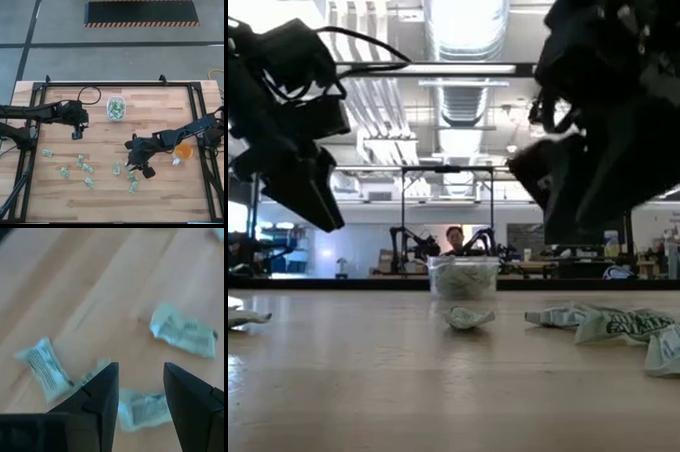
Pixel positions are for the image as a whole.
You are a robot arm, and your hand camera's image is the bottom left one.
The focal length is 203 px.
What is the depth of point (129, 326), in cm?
18.0
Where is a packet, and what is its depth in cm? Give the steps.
Pixel: (142, 408)
Edges: (143, 427), (146, 393)
Apparent size = √((146 − 143)² + (427 − 393)²) = 34 px
Physical size ≈ 2.3 cm
Depth = focal length × physical size ÷ apparent size = 203 × 2.3 ÷ 34 = 13.7 cm
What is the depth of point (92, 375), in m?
0.159
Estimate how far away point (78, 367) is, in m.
0.169
